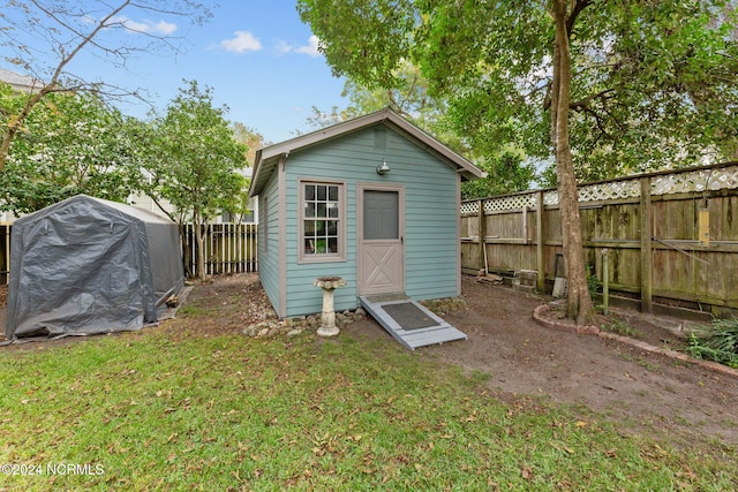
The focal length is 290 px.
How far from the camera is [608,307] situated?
5.15 metres

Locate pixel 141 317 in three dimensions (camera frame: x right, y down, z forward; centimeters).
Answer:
(-371, 116, 477)

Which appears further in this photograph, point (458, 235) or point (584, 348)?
point (458, 235)

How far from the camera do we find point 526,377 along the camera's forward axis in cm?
323

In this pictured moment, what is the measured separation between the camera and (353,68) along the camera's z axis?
6324 millimetres

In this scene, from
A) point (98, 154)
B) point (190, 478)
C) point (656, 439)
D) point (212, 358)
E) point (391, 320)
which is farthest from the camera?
point (98, 154)

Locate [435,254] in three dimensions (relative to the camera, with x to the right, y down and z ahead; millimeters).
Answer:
(1377, 168, 6086)

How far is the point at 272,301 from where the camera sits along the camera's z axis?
580 cm

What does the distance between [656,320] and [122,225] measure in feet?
27.7

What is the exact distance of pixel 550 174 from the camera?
9.04 meters

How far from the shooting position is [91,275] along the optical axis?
4.48m

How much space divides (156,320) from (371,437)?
14.9 feet

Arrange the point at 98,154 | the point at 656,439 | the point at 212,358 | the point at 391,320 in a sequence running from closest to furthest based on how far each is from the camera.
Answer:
the point at 656,439
the point at 212,358
the point at 391,320
the point at 98,154

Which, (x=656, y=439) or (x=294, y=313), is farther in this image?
(x=294, y=313)

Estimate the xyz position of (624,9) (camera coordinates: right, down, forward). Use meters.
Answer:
(3.38, -3.13, 3.88)

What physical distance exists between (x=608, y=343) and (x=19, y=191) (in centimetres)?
1124

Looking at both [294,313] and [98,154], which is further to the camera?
[98,154]

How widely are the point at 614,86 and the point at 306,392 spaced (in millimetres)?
7868

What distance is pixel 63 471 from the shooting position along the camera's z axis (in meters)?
1.95

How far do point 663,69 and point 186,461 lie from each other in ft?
22.8

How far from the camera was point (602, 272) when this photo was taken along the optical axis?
18.1ft

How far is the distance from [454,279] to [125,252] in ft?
19.6

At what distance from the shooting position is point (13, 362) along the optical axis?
350cm
